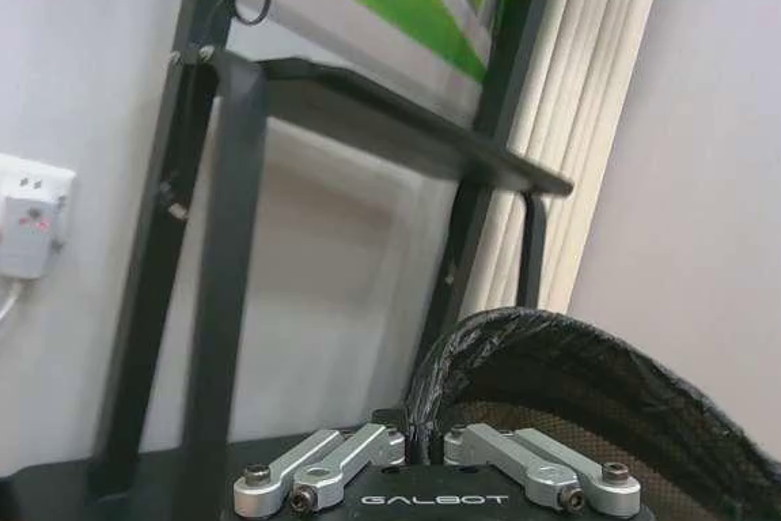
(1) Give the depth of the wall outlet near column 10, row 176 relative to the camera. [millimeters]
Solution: 556 mm.
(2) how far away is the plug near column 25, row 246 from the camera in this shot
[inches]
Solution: 21.9 in.
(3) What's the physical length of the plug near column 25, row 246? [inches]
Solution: 3.3 in.
